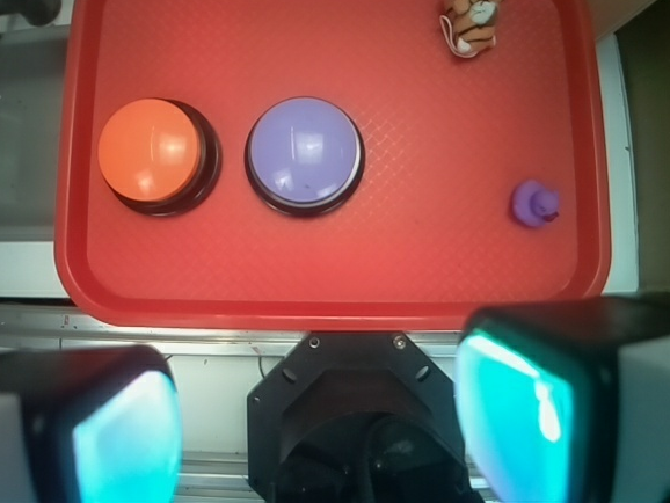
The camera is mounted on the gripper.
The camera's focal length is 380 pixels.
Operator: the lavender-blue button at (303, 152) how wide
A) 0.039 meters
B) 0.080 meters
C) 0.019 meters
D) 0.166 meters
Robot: B
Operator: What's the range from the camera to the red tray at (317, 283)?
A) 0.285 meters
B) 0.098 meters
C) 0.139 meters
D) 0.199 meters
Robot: A
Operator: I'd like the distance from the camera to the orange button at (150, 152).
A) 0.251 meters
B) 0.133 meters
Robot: A
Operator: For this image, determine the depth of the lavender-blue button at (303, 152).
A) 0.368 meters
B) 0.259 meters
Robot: B
